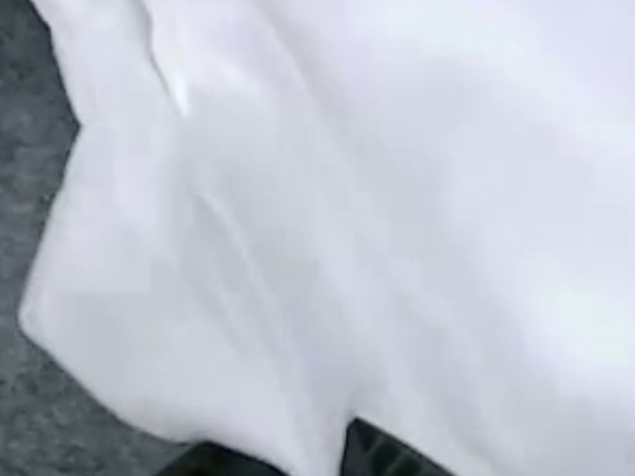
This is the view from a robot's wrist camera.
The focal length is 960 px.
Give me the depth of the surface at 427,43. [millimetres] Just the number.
149
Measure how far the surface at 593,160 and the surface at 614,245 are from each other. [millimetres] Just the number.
15
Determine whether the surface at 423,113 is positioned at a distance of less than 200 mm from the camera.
yes
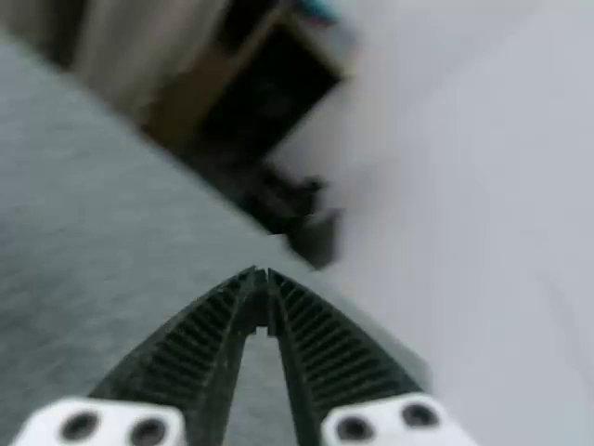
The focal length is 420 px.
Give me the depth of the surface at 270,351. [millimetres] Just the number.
495
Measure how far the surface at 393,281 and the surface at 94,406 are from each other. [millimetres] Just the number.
927
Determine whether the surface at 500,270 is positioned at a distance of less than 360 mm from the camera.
no
